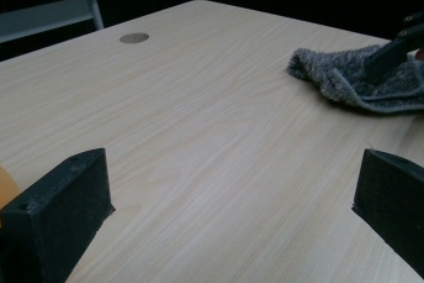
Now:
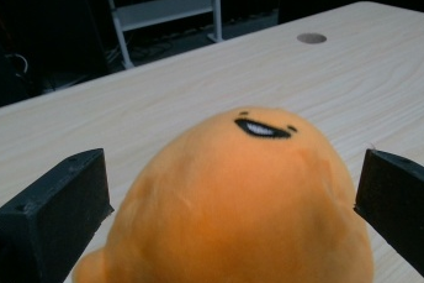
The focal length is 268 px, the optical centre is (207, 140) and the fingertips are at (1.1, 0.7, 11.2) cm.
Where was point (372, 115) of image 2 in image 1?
[161, 108]
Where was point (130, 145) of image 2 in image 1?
out of view
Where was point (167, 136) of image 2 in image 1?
out of view
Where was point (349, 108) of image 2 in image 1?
[142, 104]
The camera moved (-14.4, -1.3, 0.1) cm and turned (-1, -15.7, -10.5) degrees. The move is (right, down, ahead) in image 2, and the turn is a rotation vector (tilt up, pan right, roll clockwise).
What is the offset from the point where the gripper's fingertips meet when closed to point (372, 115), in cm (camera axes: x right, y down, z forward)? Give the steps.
Match in image 1: (161, 108)
Lens distortion: small
Corrected for the turn = (161, 108) rotated by (1, 15.7, 10.5) degrees = (242, 102)
Shift in x = 242 - 372 = -130 px
Pixels from centre = 242 - 207 = 35 px
Depth = (focal length * move right - pixels from centre * move ahead) / shift = (268 * (-14.4) - 35 * 0.1) / (-130) = (-3859.2 - 3.5) / (-130) = -3862.7 / (-130) = 29.7 cm
Right of the camera ≈ 18.6 cm
Down from the camera ≈ -2.8 cm
Offset = (right, down, depth) - fingertips = (18.6, -2.8, 29.7) - (1.1, 0.7, 11.2) = (17.5, -3.5, 18.5) cm
Would the fingertips close on that exact spot? no
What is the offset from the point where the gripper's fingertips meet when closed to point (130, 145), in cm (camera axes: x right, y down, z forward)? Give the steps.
Match in image 1: out of view, so can't triangulate
Depth by eye ≈ 28.5 cm
Right of the camera = (x - centre x) * depth / focal length = (130 - 207) * 28.5 / 268 = -8.2 cm
Down from the camera = (y - centre y) * depth / focal length = (145 - 140) * 28.5 / 268 = 0.5 cm
Offset = (right, down, depth) - fingertips = (-8.2, 0.5, 28.5) - (1.1, 0.7, 11.2) = (-9.3, -0.2, 17.3) cm
Would the fingertips close on that exact spot? no
